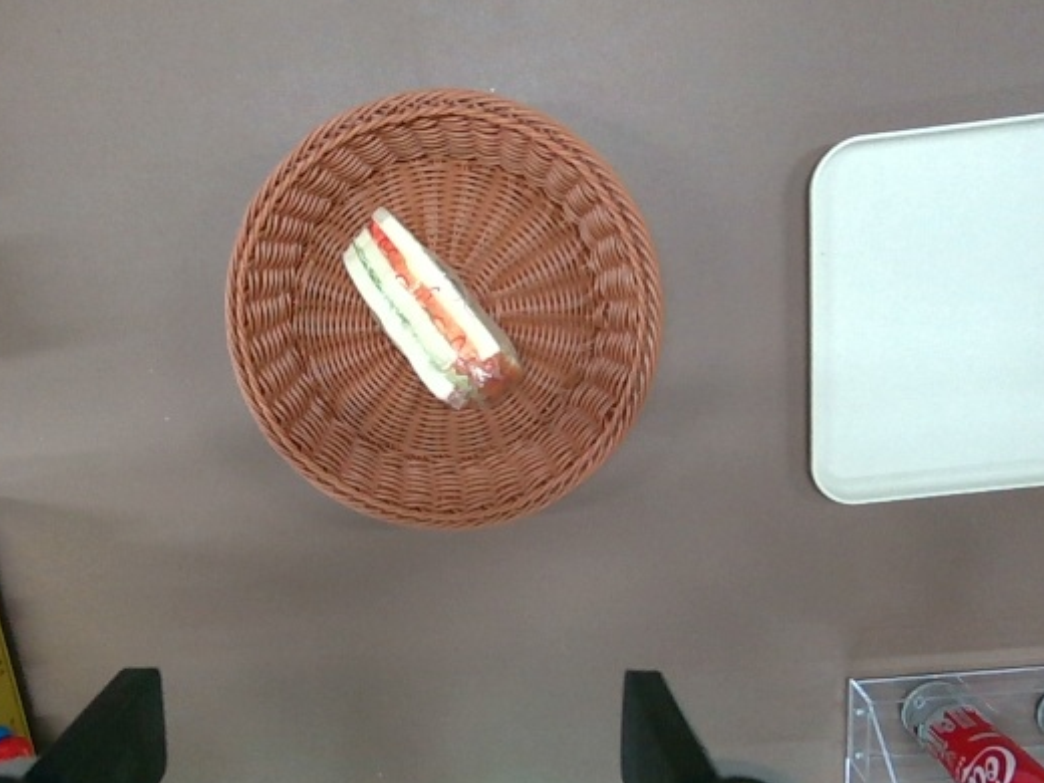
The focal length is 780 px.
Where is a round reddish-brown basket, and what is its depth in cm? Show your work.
Location: (520, 209)
Endpoints: (444, 91), (444, 527)
Size in pixels = 527 - 91 = 436 px
Real size ~ 28.8 cm
Depth = focal length * real size / size in pixels = 780 * 28.8 / 436 = 51.5 cm
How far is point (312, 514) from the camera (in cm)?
61.8
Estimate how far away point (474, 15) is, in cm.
52.1
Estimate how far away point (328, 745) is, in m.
0.673
